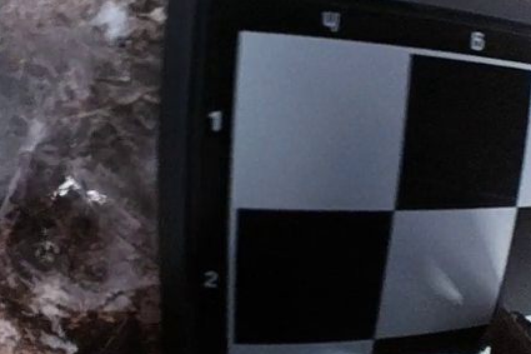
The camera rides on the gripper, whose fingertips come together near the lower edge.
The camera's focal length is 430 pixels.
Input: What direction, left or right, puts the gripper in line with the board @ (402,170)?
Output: right
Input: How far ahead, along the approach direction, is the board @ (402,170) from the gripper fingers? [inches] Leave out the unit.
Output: 0.4
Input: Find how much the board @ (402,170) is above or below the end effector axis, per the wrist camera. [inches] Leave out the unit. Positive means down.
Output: -1.7
